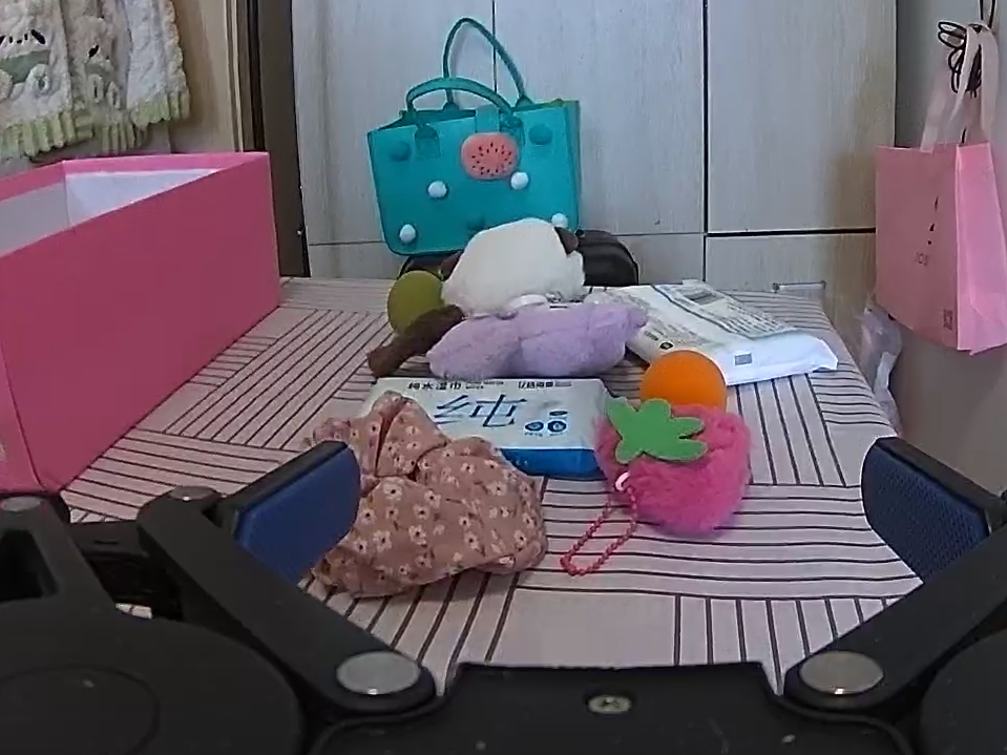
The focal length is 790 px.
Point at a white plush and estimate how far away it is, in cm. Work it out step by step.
Position in the image: (514, 263)
Edges: (444, 283), (579, 252)
Apparent span = √((579 − 444)² + (283 − 252)²) = 139 px
Real span ≈ 8.1 cm
Depth = focal length × real span / apparent span = 790 × 8.1 / 139 = 46.0 cm
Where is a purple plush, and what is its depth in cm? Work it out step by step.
Position in the image: (535, 336)
Edges: (434, 345), (633, 335)
Apparent span = √((633 − 434)² + (345 − 335)²) = 199 px
Real span ≈ 10.0 cm
Depth = focal length × real span / apparent span = 790 × 10.0 / 199 = 39.7 cm
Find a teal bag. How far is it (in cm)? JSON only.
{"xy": [474, 173], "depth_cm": 111.8}
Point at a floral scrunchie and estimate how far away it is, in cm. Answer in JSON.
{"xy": [437, 510], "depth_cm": 23.9}
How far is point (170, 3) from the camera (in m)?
1.196
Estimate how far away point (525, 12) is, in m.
1.247
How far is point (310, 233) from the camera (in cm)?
132.0
